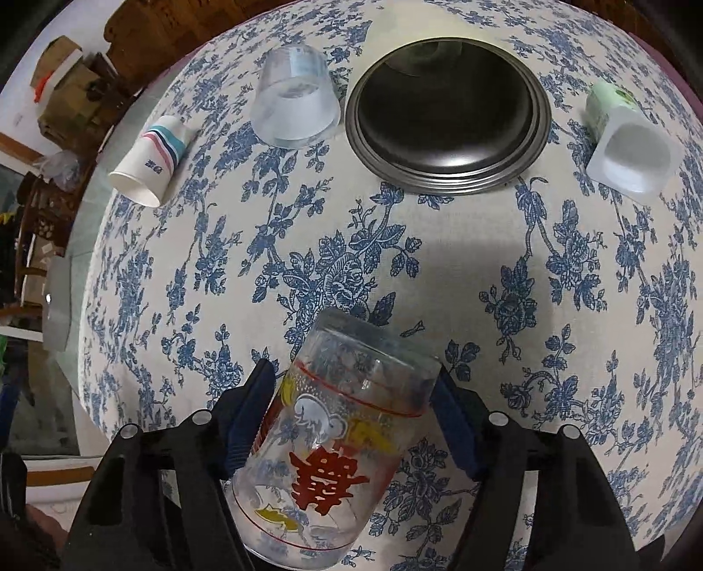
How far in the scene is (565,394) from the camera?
0.320 feet

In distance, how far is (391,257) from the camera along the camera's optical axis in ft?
0.45

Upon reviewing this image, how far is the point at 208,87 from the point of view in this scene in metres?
0.26

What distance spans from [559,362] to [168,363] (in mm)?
260

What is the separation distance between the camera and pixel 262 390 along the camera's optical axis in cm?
9.7

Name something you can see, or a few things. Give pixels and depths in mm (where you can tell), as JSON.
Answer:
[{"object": "small white-green cup", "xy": [624, 145]}, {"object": "floral tablecloth", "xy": [438, 272], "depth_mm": 130}, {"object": "clear glass cup", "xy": [334, 442]}]

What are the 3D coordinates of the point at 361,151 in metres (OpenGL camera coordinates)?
(0.006, 0.067, -0.113)

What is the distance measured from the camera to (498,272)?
0.395ft

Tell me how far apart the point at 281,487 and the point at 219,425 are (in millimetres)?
30

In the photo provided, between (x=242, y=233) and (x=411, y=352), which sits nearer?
(x=411, y=352)

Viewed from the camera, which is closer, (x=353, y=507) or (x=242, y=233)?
(x=353, y=507)

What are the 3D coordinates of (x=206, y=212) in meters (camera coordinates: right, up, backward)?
(-0.117, 0.068, -0.191)

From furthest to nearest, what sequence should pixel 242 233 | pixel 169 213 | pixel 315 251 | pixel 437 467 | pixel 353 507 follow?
pixel 169 213 > pixel 242 233 > pixel 315 251 > pixel 437 467 > pixel 353 507

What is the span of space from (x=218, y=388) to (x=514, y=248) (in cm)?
19.7

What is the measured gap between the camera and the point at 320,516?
6.9 centimetres

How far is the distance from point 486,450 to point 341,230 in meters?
0.13

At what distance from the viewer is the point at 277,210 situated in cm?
16.6

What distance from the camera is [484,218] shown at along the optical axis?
0.13 meters
